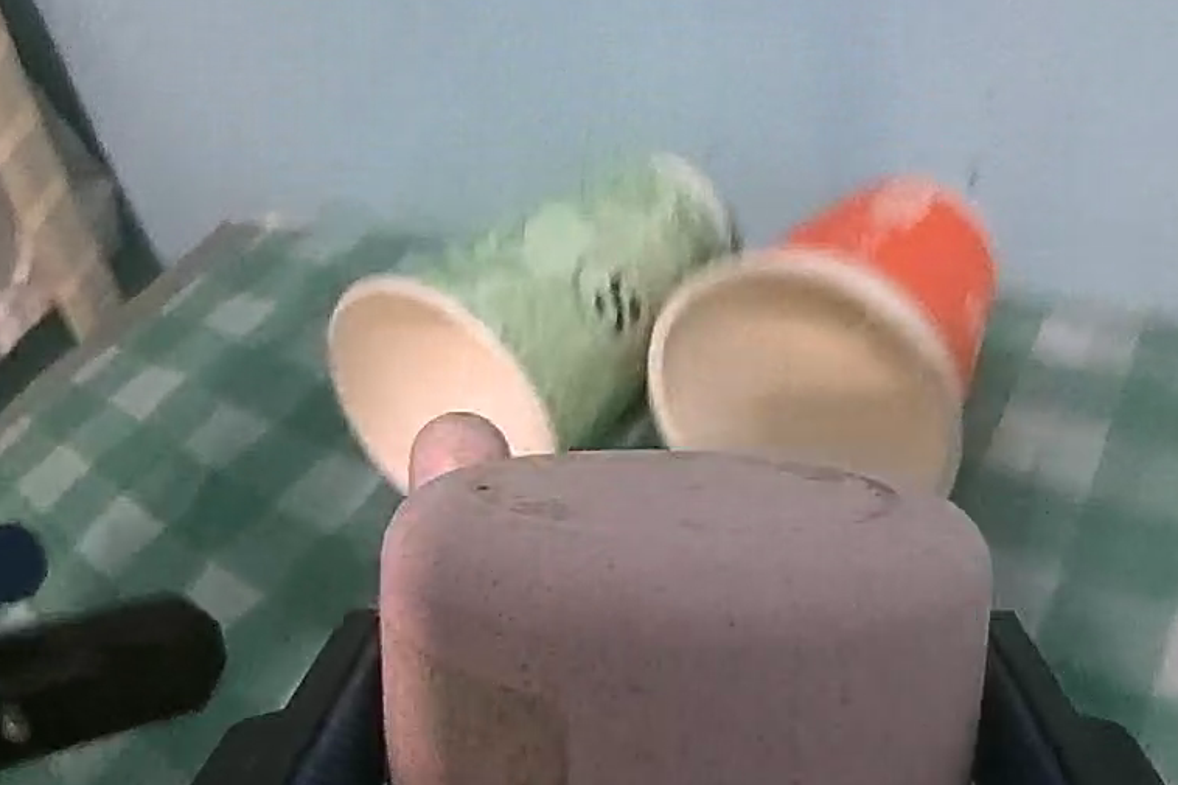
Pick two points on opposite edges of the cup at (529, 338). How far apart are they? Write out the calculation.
Real size: about 12.8 cm
Edge pixels: (345, 417), (708, 262)
Size in pixels = sqrt((708 - 345)^2 + (417 - 262)^2) = 395 px
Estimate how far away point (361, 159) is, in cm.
44.6
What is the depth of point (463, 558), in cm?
8.2
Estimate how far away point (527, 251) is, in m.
0.267
